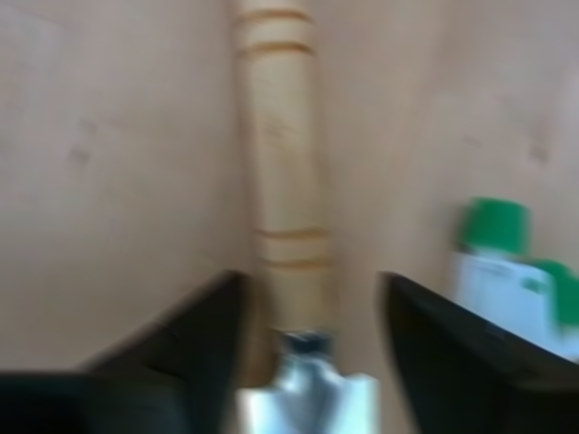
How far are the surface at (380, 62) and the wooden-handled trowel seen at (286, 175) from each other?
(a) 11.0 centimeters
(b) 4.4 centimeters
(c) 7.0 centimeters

(b) 4.4 centimeters

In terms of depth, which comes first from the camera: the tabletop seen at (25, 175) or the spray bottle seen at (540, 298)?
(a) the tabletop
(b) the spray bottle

(a) the tabletop

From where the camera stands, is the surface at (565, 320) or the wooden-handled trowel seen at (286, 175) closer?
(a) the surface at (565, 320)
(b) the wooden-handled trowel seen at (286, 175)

(b) the wooden-handled trowel seen at (286, 175)

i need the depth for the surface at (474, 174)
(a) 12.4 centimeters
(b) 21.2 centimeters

(a) 12.4 centimeters

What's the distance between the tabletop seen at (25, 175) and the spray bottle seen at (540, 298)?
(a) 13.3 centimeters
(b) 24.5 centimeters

(a) 13.3 centimeters

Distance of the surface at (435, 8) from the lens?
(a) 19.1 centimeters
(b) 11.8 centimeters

(b) 11.8 centimeters

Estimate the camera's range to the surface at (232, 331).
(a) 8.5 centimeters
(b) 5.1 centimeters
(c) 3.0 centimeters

(a) 8.5 centimeters

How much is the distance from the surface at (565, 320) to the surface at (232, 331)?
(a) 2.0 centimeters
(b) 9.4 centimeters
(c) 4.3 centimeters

(b) 9.4 centimeters

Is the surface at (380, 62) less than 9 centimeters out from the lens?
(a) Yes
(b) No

(b) No

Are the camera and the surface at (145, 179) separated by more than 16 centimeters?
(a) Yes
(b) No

(b) No

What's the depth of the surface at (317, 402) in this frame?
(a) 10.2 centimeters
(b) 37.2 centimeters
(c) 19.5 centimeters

(a) 10.2 centimeters

